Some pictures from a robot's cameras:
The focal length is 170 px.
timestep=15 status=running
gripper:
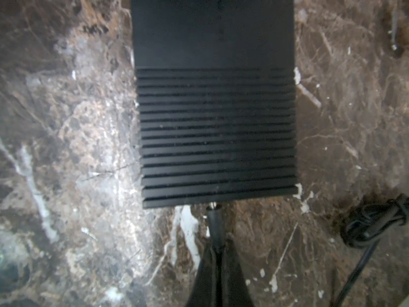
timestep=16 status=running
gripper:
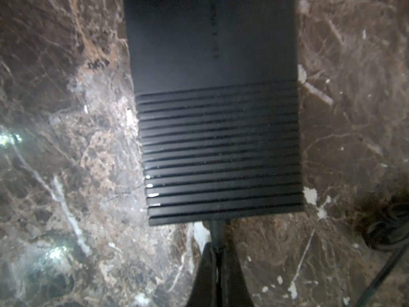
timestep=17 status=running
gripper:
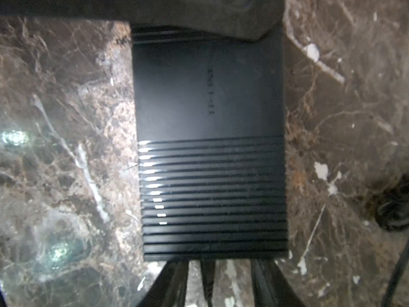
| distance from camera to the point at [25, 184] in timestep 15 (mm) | 94 |
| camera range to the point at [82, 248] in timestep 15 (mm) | 97 |
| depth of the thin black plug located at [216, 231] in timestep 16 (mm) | 86 |
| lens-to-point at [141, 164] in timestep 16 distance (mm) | 101 |
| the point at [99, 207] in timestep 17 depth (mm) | 114 |
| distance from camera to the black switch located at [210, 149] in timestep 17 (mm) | 75 |
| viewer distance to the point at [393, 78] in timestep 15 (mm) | 99 |
